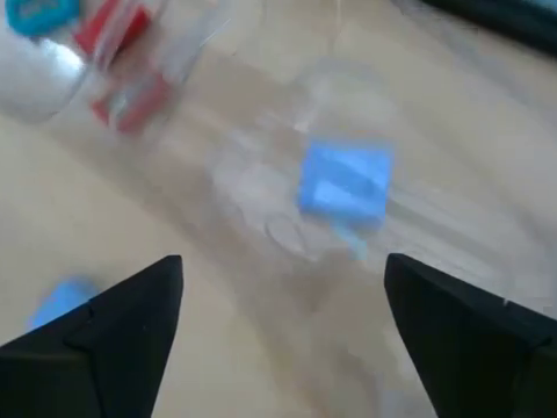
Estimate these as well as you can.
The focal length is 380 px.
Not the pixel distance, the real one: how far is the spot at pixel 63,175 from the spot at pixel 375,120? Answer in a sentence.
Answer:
They're about 25.9 cm apart.
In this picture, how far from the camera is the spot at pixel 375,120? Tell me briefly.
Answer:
Estimated at 28.1 cm.
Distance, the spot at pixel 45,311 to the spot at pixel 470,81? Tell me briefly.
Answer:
Just about 35.0 cm.
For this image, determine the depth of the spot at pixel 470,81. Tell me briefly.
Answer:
Estimated at 27.5 cm.
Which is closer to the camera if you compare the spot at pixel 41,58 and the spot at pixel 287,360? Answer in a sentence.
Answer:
The spot at pixel 287,360 is closer to the camera.
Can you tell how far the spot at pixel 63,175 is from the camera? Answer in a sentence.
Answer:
Its depth is about 30.9 cm.
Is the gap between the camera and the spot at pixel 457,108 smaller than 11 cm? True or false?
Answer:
False
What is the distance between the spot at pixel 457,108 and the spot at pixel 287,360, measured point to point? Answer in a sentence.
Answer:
It comes to 21.5 cm.
